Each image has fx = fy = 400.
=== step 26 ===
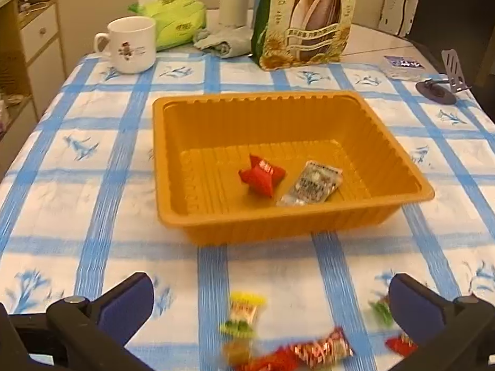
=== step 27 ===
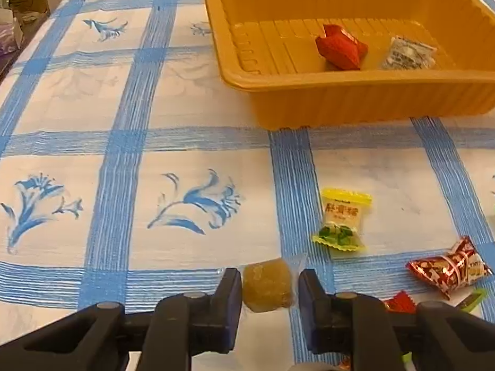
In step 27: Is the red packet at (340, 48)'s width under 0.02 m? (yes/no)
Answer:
No.
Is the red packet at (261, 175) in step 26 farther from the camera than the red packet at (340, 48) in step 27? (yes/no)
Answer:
Yes.
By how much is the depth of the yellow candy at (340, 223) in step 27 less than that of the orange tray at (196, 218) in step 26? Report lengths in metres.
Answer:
0.100 m.
